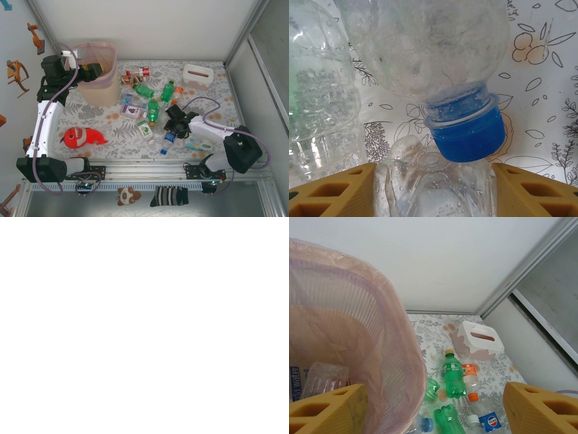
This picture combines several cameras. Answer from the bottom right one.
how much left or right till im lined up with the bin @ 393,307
left 2.2 inches

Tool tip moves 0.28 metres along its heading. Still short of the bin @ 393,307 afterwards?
no

